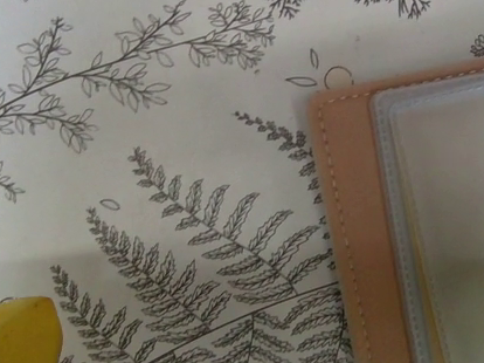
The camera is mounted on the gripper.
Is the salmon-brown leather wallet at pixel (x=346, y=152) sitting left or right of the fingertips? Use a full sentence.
Relative to the end effector, the salmon-brown leather wallet at pixel (x=346, y=152) falls on the right.

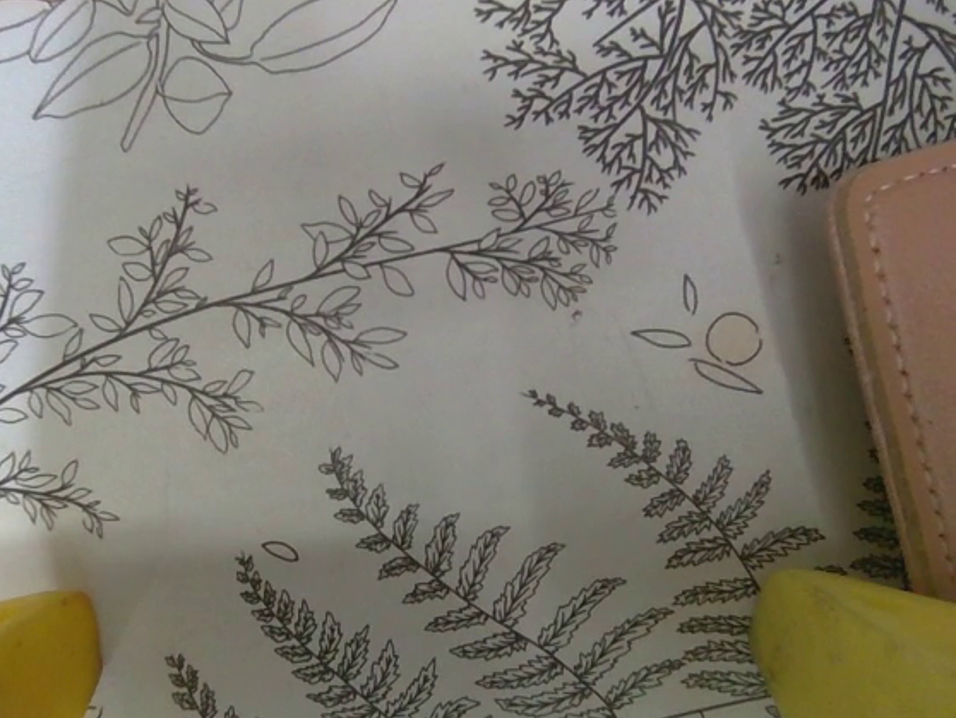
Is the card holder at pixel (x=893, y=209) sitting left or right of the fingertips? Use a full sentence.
Relative to the end effector, the card holder at pixel (x=893, y=209) falls on the right.

